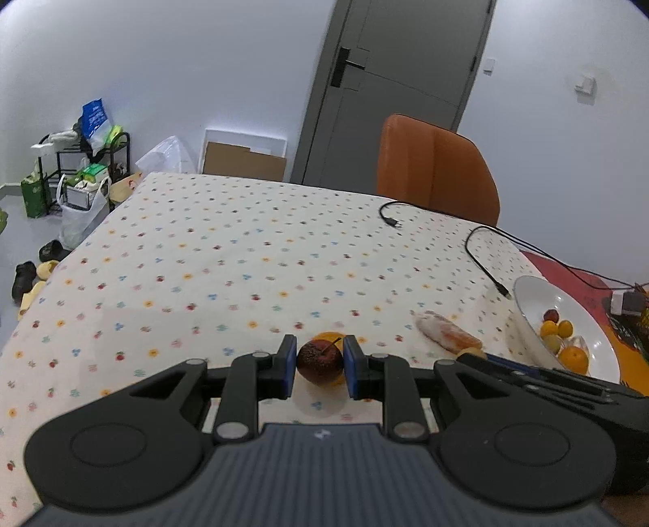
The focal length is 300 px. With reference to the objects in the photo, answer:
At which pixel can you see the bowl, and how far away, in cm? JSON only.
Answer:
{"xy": [568, 309], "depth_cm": 32.4}

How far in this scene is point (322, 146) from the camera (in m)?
1.515

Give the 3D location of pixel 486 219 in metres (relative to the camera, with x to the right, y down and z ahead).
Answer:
(0.450, -0.140, 0.728)

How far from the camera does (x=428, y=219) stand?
1.607ft

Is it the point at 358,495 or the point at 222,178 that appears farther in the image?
the point at 222,178

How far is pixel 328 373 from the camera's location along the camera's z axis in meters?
0.125

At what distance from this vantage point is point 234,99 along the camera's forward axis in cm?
131.6

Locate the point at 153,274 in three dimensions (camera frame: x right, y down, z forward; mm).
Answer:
(-147, 3, 236)

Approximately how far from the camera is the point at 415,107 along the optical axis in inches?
55.97

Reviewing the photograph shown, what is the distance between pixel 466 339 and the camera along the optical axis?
0.239m

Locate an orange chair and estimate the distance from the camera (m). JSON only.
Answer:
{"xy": [436, 170], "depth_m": 0.677}

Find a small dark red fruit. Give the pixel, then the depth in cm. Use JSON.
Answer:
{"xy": [319, 361], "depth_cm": 12.4}

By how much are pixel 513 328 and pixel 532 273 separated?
219 millimetres

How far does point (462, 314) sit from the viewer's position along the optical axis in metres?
0.294

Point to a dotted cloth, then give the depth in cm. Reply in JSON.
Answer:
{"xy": [243, 260], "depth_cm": 28.3}

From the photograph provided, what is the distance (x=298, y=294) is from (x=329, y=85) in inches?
56.27

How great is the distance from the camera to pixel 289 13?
1.070m

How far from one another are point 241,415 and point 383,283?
0.258 m

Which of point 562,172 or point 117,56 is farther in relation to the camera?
point 117,56

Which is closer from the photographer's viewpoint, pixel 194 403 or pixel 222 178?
pixel 194 403

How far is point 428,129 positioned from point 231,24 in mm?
1196
